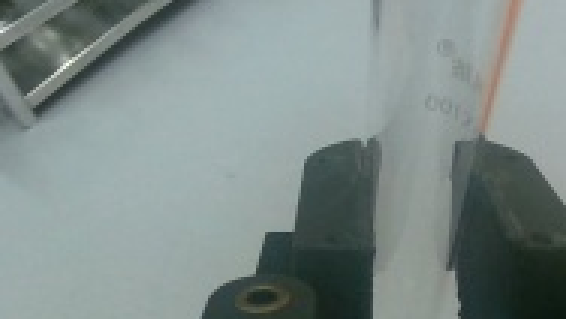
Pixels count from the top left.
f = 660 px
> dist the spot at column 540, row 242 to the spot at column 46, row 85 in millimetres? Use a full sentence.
A string stretched from the spot at column 540, row 242 to the spot at column 46, row 85 would measure 262 mm.
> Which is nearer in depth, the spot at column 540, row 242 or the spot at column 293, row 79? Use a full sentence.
In the depth comparison of the spot at column 540, row 242 and the spot at column 293, row 79, the closer one is the spot at column 540, row 242.
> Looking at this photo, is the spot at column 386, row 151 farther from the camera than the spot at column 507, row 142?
Nope
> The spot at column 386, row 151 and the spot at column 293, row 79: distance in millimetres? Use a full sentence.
In the real scene, the spot at column 386, row 151 and the spot at column 293, row 79 are separated by 213 mm, point to point.
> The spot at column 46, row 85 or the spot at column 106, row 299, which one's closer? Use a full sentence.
Checking the spot at column 106, row 299 against the spot at column 46, row 85, the one with less depth is the spot at column 106, row 299.
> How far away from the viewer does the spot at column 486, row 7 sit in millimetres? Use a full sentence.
The depth of the spot at column 486, row 7 is 65 mm.
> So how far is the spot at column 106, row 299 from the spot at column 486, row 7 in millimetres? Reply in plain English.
Straight-line distance, the spot at column 106, row 299 to the spot at column 486, row 7: 192 mm.
